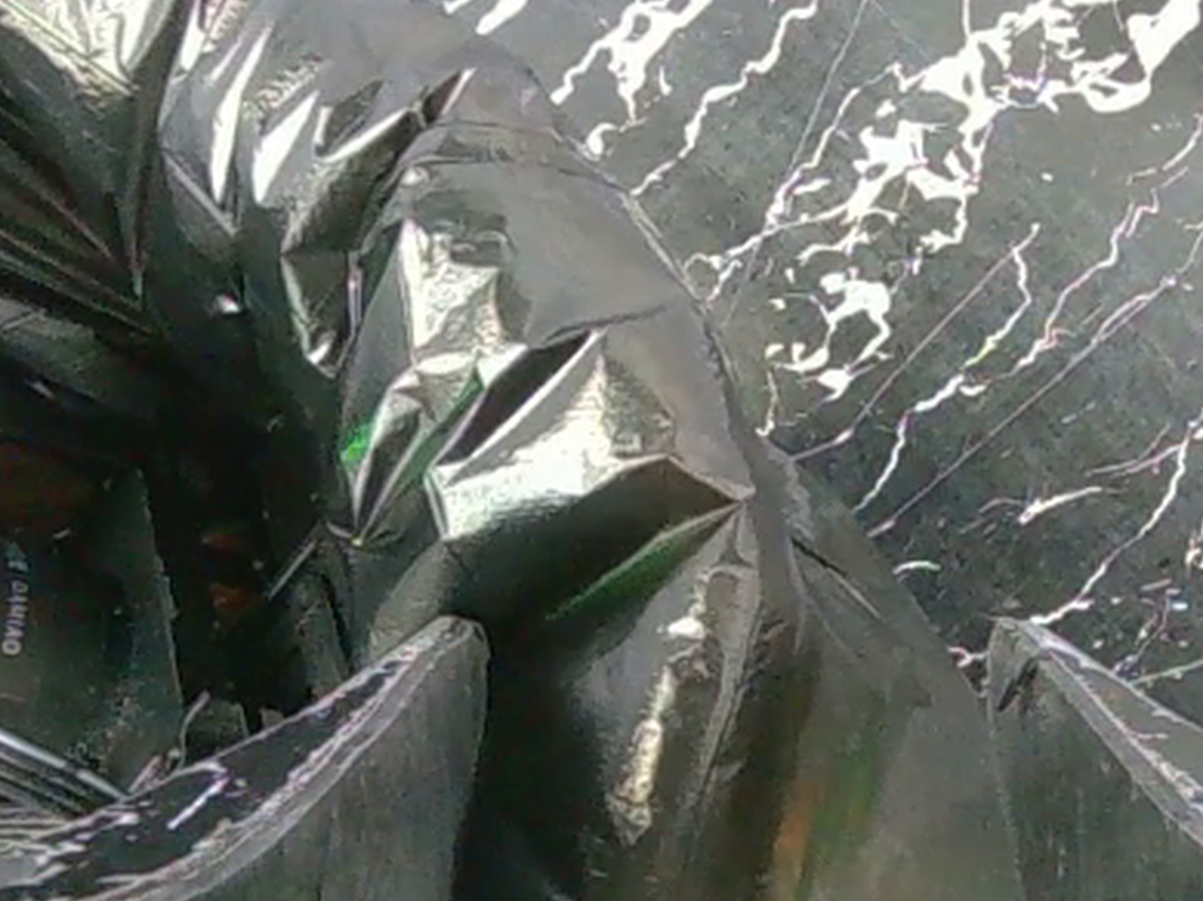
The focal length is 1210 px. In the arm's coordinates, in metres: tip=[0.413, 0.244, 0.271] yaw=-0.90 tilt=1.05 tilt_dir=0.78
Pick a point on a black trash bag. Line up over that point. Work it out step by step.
Black trash bag: pixel (593, 519)
Going straight down, the gripper lands at: (741, 654)
Offset right in the picture ≈ -0.014 m
Offset up in the picture ≈ 0.015 m
Picture right, in the arm's axes = (cos(yaw), sin(yaw)) = (cos(-0.90), sin(-0.90)) = (0.622, -0.783)
Picture up, in the arm's axes = (-sin(yaw), cos(yaw)) = (0.783, 0.622)
Move = offset right × picture right + offset up × picture up = -0.014 × (0.622, -0.783) + 0.015 × (0.783, 0.622) = (0.003, 0.020) m
Target = tip + move = (0.413, 0.244) + (0.003, 0.020) = (0.416, 0.264) m
Length of the move = √(0.003² + 0.020²) = 0.02022 m
Lined up already (within 0.02 m)? 0.02022 ≥ 0.02, so no
